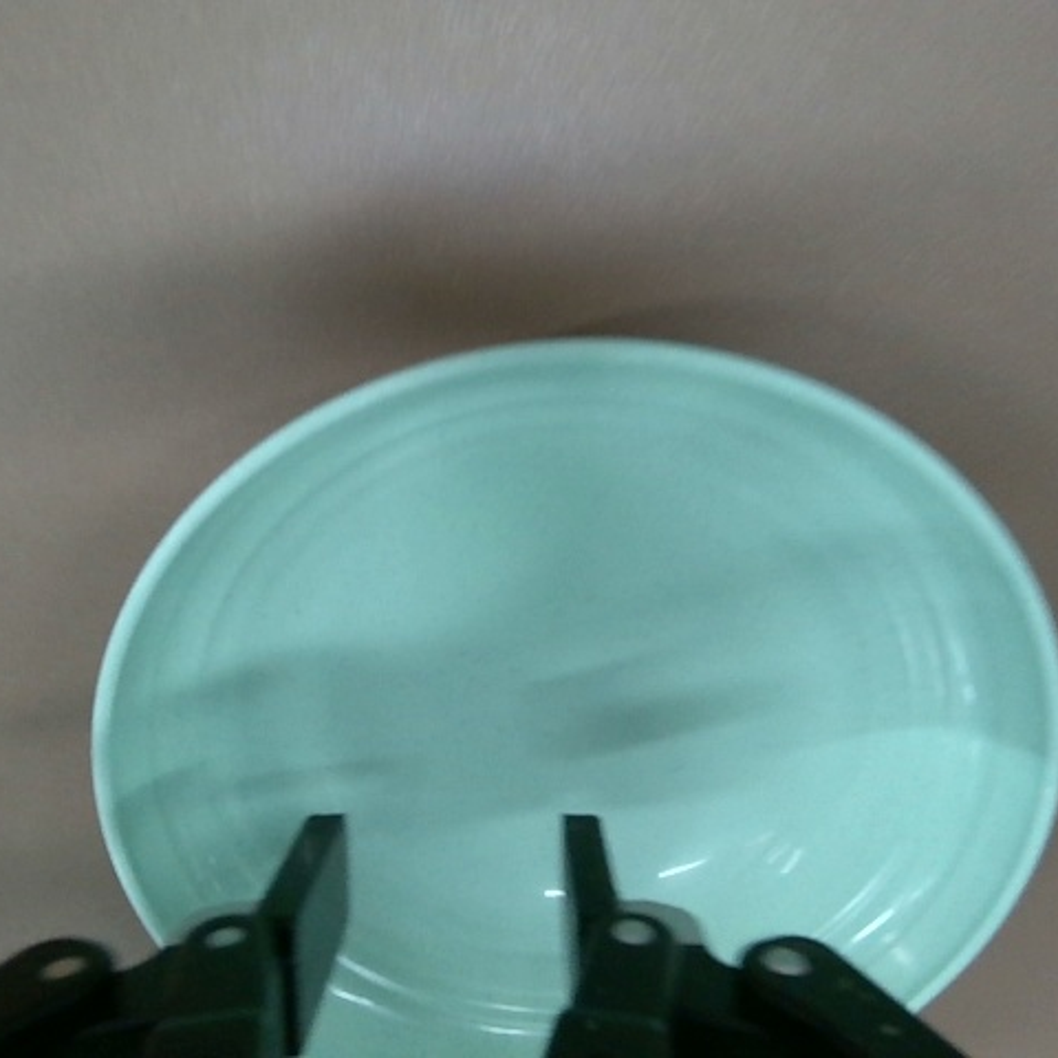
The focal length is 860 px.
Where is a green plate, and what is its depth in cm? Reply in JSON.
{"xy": [587, 574], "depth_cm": 17.6}
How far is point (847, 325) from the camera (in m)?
0.161
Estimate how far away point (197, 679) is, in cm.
17.5
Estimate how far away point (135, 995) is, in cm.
11.0
